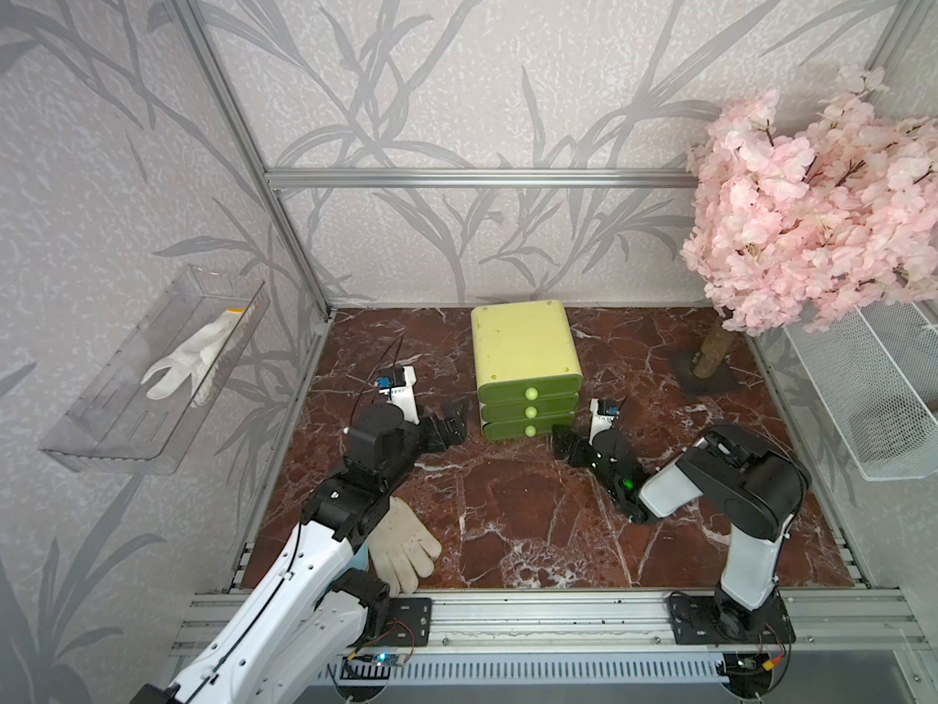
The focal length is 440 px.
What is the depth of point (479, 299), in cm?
126.1
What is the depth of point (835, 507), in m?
0.927
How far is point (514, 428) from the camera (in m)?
0.937
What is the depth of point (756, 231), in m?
0.609
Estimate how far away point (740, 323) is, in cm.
82.2
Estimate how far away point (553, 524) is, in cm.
85.7
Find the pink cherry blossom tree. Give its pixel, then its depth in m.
(800, 219), 0.680 m
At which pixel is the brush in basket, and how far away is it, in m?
(887, 432), 0.871 m
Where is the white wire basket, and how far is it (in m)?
(887, 380), 0.654 m
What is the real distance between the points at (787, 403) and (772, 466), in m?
0.674
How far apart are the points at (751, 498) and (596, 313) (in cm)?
77.6
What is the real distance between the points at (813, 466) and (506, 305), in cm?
76.6
